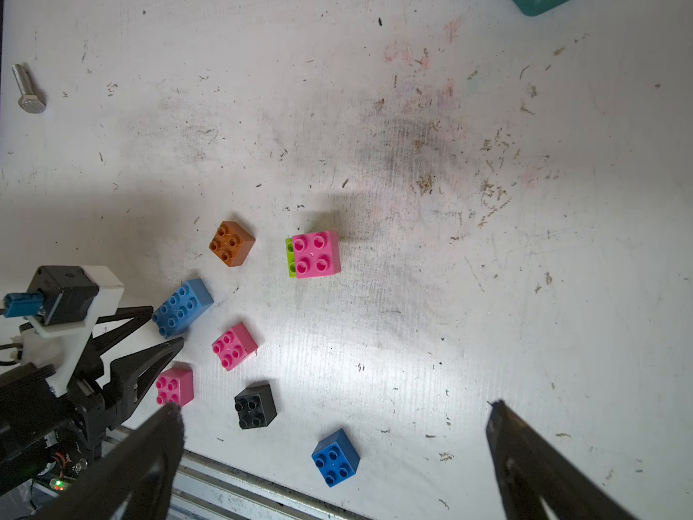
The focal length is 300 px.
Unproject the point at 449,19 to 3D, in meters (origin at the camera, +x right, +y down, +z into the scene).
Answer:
(0.085, -0.186, 0.246)

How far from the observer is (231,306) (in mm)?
314

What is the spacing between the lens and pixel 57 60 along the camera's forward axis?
1.177ft

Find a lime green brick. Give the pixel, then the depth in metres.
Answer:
(290, 258), 0.248 metres

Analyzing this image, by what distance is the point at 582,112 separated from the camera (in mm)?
227

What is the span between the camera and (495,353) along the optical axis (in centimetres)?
25.2

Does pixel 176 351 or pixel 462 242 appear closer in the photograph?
pixel 462 242

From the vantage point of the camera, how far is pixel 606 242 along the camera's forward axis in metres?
0.23

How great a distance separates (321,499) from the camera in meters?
0.30

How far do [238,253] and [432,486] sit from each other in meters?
0.27

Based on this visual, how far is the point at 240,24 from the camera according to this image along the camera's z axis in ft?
0.96

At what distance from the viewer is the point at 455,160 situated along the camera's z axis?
0.25 metres

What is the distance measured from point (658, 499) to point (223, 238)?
1.323ft

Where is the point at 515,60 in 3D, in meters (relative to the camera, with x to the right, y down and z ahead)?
(0.132, -0.146, 0.236)

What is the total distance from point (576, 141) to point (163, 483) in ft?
1.00

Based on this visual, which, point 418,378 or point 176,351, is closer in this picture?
point 418,378

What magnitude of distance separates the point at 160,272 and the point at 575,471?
37.9cm

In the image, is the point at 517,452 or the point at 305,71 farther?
the point at 305,71
